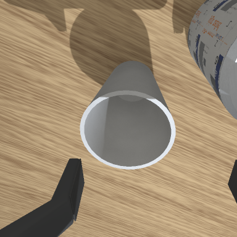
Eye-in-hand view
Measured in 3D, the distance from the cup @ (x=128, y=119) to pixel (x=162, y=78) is 6 cm.
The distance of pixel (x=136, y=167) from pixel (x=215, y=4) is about 14 cm.
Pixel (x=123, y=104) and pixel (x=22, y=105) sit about 12 cm from each other.
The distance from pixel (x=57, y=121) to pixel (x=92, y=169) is 9 cm.
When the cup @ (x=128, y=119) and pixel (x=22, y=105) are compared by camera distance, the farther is pixel (x=22, y=105).
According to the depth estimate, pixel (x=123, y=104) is 24 cm from the camera.
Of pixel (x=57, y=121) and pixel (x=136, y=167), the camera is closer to pixel (x=136, y=167).
